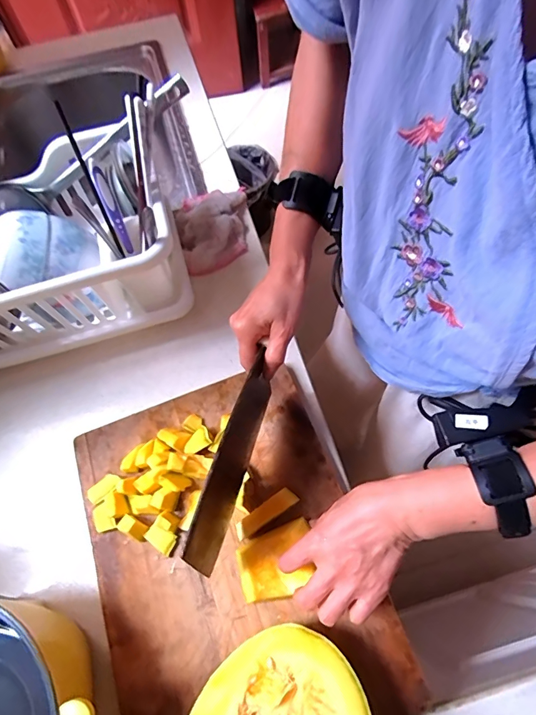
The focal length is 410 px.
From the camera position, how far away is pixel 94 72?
906 millimetres

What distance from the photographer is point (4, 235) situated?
49.4 centimetres

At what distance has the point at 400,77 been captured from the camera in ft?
0.729

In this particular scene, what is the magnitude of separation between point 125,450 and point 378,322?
0.324 m

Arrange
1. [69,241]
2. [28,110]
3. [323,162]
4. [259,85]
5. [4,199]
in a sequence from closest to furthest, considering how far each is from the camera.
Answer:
1. [323,162]
2. [69,241]
3. [4,199]
4. [28,110]
5. [259,85]

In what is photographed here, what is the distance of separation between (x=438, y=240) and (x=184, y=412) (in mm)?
353

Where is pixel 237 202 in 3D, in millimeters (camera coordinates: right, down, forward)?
(-49, -245, 658)

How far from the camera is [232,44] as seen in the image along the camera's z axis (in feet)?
6.138

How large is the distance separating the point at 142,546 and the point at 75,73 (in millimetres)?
970

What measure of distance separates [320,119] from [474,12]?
0.214 meters

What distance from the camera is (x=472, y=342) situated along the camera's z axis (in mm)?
279

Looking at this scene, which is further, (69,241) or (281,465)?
(69,241)

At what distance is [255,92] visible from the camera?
2064mm

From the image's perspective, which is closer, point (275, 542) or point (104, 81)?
point (275, 542)

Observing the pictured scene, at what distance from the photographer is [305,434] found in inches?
19.31

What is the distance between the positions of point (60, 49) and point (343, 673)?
4.055 ft

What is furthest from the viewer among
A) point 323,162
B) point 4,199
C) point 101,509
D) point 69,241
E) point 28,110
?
point 28,110

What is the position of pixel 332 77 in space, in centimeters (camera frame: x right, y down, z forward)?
(5.7, -24.8, 36.7)

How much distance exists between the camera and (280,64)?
6.782 ft

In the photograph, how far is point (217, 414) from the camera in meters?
0.504

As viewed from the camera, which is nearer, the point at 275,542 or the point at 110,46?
the point at 275,542

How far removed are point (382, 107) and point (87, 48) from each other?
38.94 inches

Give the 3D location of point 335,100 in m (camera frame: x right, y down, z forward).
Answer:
(0.061, -0.233, 0.376)
